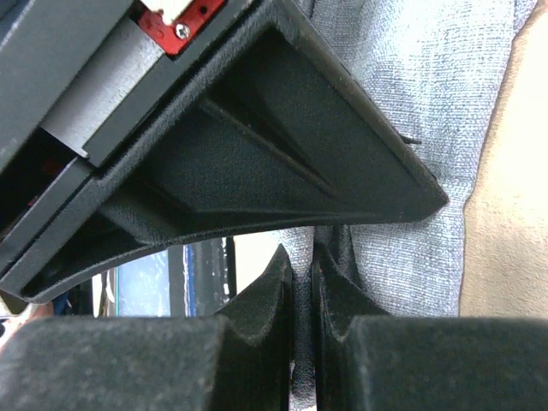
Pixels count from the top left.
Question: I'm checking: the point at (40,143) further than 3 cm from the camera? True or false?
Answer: True.

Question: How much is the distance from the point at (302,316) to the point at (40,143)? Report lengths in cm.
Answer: About 7.6 cm.

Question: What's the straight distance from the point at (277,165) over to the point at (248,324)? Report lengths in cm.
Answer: About 4.1 cm.

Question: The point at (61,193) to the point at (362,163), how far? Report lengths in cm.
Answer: About 7.0 cm.

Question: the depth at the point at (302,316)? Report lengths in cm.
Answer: About 10.6 cm.

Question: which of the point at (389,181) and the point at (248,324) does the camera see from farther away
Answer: The point at (389,181).

